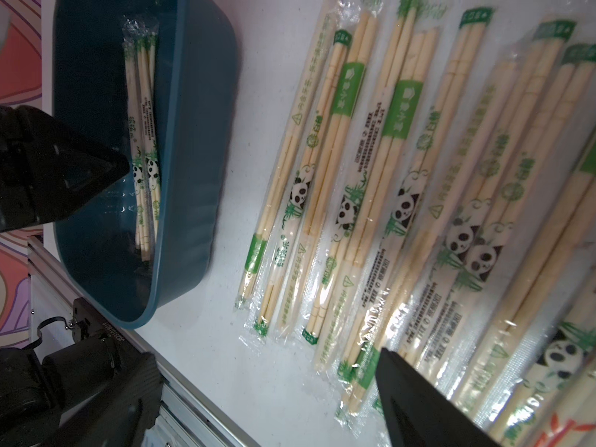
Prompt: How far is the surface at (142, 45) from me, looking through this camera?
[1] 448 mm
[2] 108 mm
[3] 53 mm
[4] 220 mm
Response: [4]

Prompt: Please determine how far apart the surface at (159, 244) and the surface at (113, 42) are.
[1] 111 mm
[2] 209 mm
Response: [2]

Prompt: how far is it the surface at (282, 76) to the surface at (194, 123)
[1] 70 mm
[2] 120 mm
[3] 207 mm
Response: [1]

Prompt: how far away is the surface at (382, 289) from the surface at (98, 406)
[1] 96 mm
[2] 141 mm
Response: [2]

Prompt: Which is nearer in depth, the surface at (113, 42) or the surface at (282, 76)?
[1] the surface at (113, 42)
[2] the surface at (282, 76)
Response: [2]

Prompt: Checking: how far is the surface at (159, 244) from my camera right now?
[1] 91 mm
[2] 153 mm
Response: [2]

